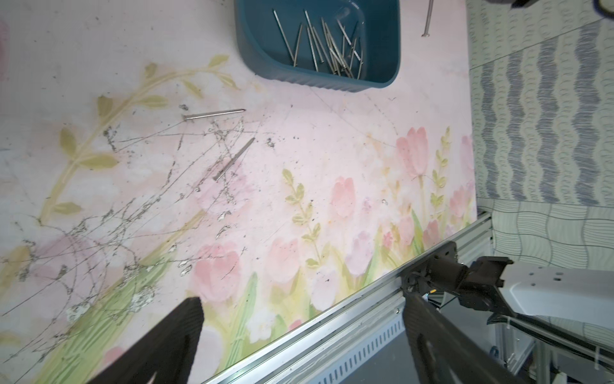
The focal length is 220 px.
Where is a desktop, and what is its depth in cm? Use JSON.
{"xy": [331, 149], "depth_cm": 35.6}
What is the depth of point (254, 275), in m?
0.30
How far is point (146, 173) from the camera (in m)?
0.24
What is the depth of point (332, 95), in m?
0.35
